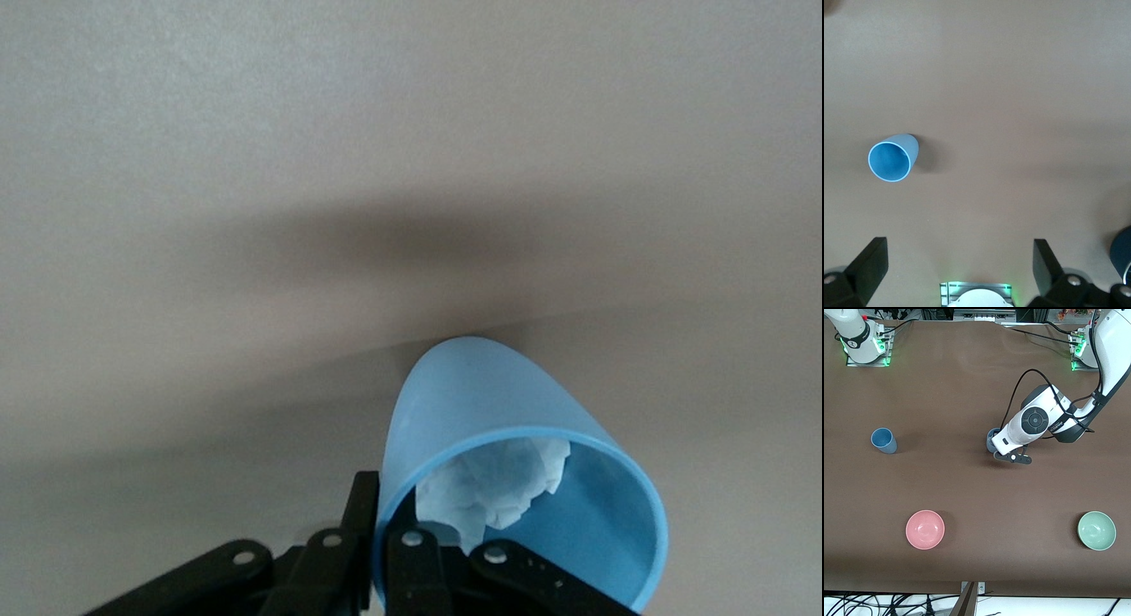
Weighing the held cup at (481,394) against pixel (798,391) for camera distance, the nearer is the held cup at (481,394).
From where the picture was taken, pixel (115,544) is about 0.23 metres away.
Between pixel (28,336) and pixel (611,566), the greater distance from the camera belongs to pixel (28,336).
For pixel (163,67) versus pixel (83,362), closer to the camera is pixel (163,67).
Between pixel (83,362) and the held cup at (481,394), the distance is 0.17 metres.
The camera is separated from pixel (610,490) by 0.16 metres.
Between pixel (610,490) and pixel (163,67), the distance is 0.21 metres.
